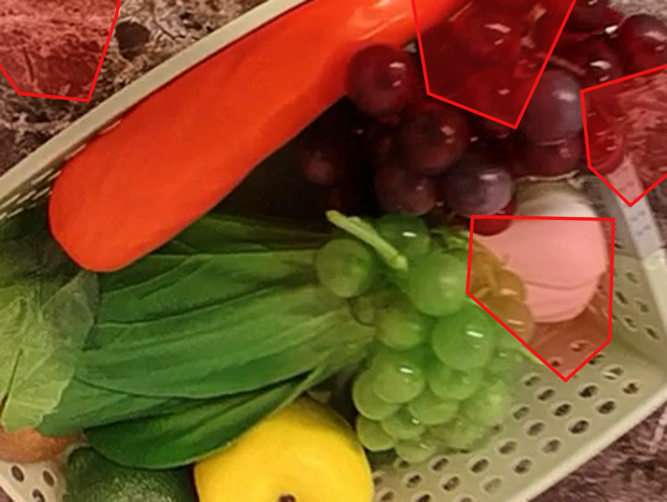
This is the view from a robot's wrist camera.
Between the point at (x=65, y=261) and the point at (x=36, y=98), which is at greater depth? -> That would be the point at (x=36, y=98).
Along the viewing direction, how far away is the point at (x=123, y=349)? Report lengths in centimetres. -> Roughly 20.9 cm from the viewpoint.
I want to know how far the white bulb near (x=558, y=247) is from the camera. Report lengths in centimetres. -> 21.3 cm or so.
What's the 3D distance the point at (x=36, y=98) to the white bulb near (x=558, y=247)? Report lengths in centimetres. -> Roughly 22.8 cm in a straight line.
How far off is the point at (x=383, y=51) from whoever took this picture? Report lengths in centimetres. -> The depth is 16.0 cm.
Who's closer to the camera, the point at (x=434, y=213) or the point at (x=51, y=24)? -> The point at (x=434, y=213) is closer to the camera.
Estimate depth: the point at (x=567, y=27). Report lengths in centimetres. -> Approximately 15.9 cm.
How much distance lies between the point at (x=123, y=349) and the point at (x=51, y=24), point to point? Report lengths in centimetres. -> Close to 14.8 cm.
